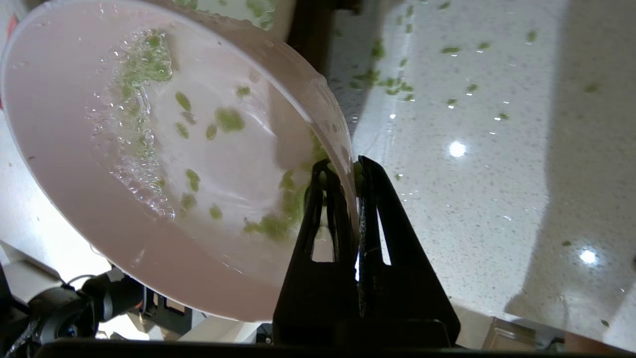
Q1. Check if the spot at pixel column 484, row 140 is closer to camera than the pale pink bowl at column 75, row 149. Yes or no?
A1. no

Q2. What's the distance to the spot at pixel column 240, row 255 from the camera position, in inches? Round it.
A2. 8 in

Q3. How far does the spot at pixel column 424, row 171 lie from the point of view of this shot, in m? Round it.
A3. 0.35 m

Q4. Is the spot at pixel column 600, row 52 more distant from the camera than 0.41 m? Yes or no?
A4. no

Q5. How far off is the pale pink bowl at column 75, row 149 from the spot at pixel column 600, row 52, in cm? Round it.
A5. 37 cm

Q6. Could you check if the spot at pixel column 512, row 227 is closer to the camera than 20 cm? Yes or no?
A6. no

